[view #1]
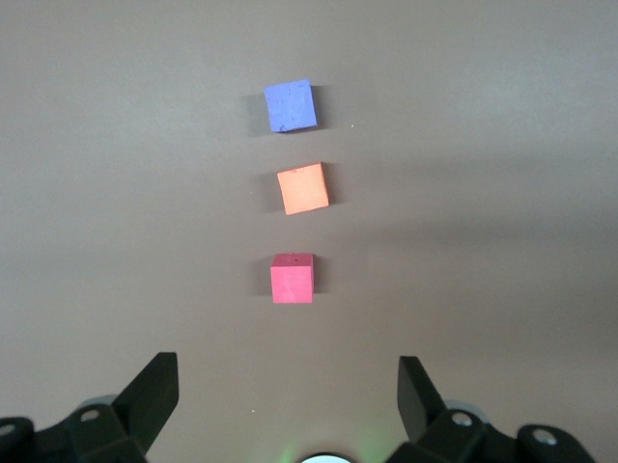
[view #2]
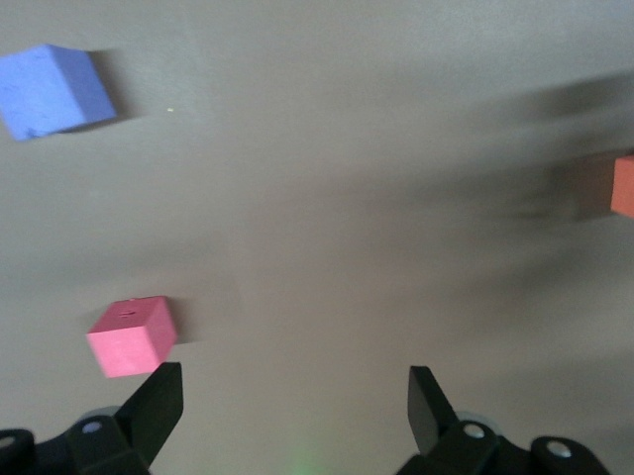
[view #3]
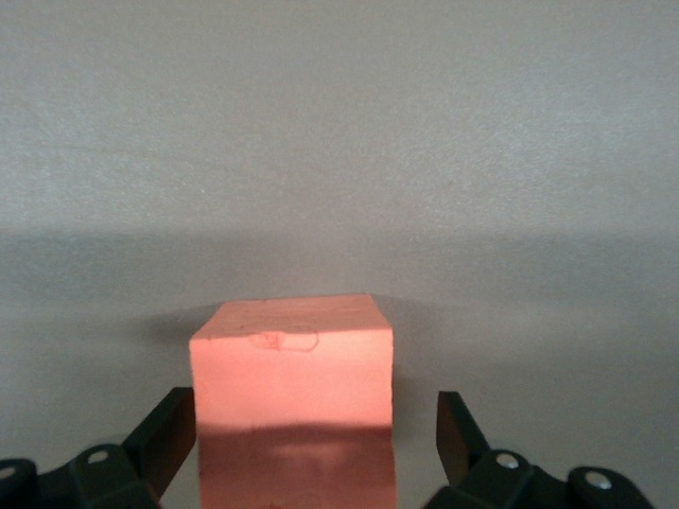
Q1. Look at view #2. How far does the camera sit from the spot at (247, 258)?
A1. 42.9 cm

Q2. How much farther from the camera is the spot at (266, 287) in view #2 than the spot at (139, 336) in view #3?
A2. 27.1 cm

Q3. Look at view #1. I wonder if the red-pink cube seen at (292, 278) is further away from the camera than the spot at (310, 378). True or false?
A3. false

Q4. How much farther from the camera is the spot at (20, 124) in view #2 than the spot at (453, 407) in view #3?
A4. 17.4 cm

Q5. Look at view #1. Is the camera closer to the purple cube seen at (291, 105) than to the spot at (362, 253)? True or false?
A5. true

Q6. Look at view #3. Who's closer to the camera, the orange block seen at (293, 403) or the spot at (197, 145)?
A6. the orange block seen at (293, 403)

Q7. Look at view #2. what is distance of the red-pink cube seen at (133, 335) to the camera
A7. 39.3 cm

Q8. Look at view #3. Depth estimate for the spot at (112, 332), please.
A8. 17.3 cm

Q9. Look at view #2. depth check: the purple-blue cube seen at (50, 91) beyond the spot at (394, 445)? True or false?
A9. false

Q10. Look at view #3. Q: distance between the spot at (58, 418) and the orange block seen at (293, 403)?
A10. 12.4 cm

